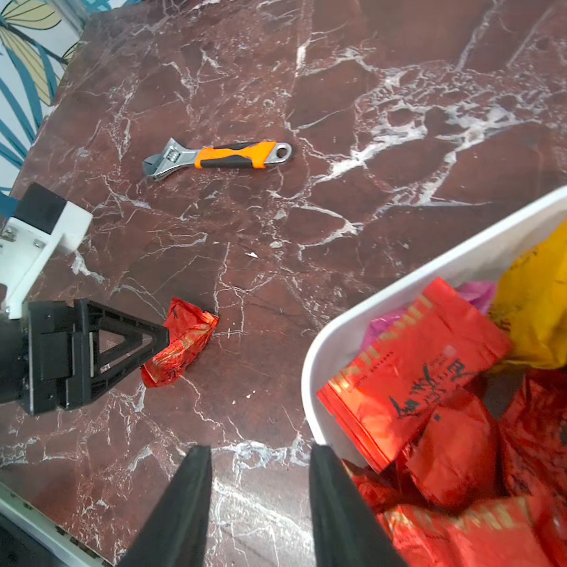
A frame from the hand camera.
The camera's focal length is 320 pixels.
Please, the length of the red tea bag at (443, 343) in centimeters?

approx. 10.5 cm

